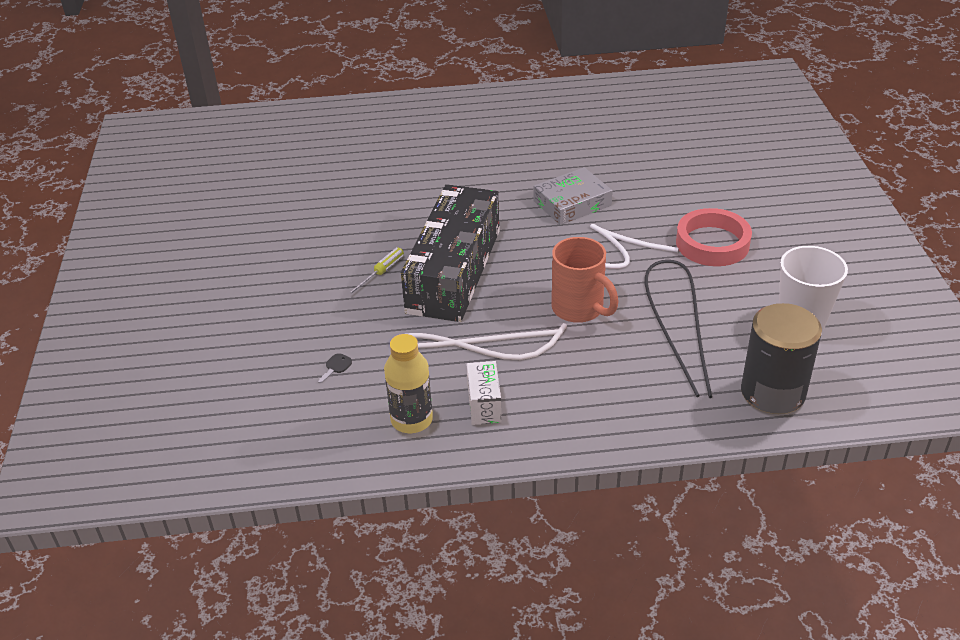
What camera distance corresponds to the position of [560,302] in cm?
134.9

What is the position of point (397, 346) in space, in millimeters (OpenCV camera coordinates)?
(-89, 29, 1163)

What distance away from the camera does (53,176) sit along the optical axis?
124.35 inches

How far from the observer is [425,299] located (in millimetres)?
1354

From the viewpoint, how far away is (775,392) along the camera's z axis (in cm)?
120.3

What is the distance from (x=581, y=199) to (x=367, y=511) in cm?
57.0

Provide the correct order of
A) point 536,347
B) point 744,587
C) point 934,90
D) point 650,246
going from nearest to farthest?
point 536,347, point 650,246, point 744,587, point 934,90

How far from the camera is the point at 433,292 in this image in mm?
1343

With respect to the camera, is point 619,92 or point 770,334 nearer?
point 770,334

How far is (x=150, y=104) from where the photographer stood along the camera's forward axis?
11.333 feet

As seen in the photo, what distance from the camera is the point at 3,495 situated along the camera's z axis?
1.176 meters

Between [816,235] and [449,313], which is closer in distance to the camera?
[449,313]

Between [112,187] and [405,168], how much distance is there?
44.0 centimetres

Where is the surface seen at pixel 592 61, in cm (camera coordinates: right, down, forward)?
(37.3, -85.6, 357.5)

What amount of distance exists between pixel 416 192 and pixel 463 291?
0.287m

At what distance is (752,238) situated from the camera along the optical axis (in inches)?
58.11

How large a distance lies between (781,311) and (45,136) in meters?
2.767

